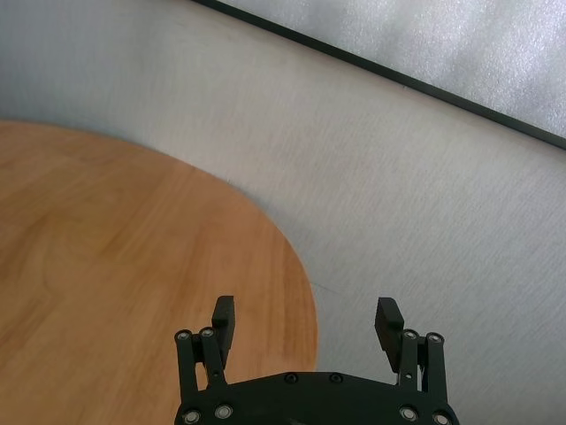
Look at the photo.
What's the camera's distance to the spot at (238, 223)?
I'd say 487 mm.
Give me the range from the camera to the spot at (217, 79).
I'd say 527 mm.
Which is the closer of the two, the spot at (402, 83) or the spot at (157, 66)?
Should be the spot at (402, 83).
